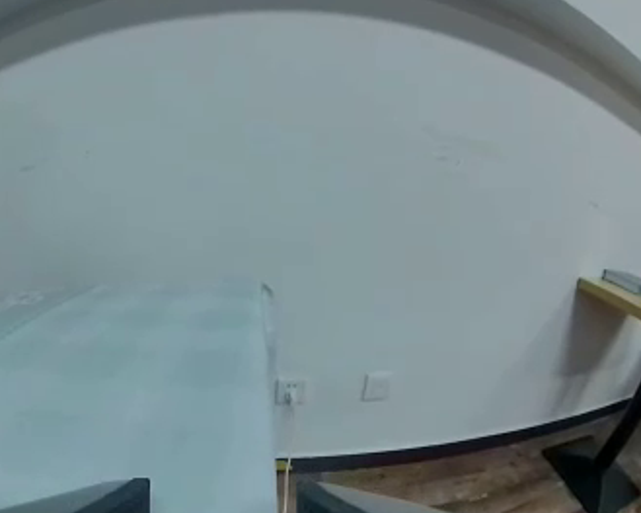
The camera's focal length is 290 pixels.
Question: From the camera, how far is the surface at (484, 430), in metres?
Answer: 1.073 m

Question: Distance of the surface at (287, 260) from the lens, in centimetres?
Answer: 75.4 cm

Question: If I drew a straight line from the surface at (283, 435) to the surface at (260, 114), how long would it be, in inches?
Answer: 36.1 in

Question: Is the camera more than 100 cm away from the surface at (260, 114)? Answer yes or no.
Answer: no

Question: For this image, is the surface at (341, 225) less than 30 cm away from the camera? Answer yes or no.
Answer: no

